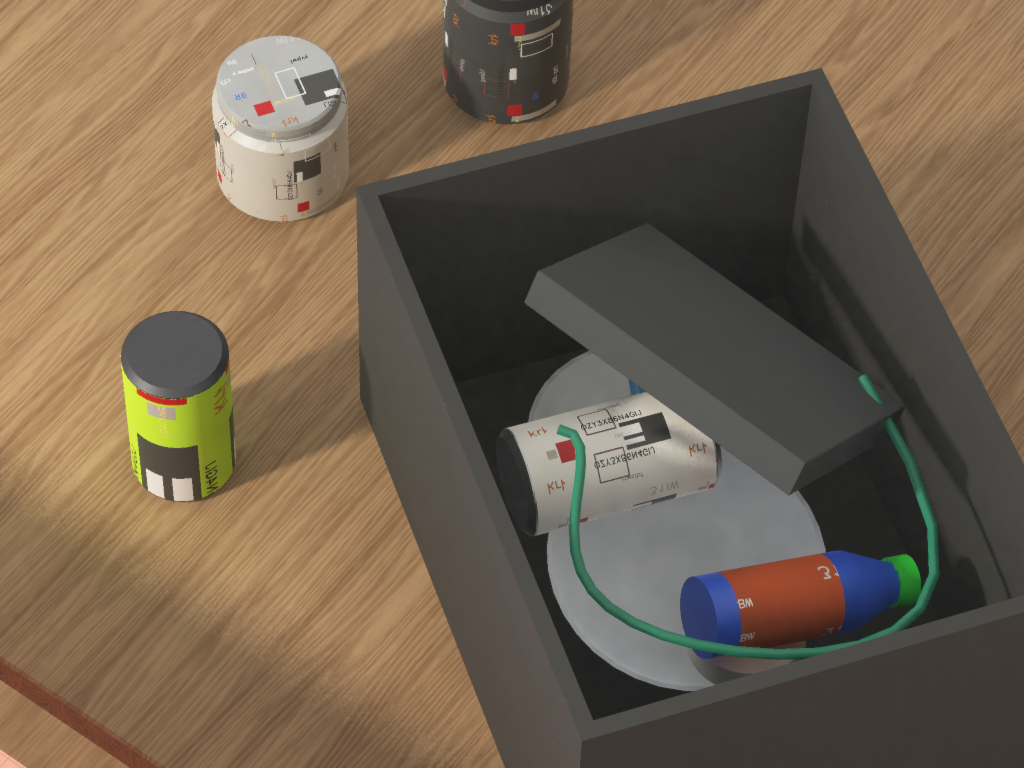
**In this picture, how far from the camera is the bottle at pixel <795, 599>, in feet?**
7.0

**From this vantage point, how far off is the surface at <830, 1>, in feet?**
8.5

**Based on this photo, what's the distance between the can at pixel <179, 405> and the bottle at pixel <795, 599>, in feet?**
1.3

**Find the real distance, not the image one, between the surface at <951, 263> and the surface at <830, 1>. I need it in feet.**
0.8

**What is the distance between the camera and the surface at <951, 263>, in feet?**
8.1

